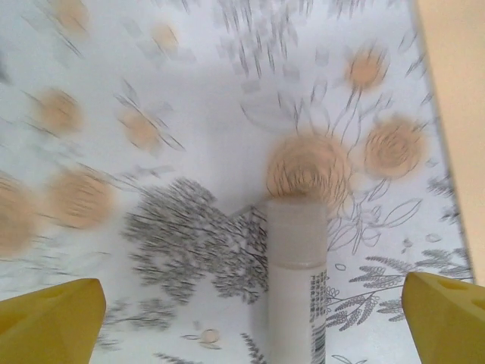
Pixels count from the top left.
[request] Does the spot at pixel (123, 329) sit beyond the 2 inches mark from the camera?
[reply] yep
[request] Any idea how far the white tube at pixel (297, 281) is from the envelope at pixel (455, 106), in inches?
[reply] 4.3 inches
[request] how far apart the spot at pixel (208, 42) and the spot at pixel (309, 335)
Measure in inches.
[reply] 5.3 inches
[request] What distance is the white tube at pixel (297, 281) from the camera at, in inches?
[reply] 4.9 inches
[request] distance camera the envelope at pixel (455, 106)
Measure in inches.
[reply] 5.3 inches
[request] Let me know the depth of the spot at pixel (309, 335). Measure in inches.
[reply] 4.9 inches
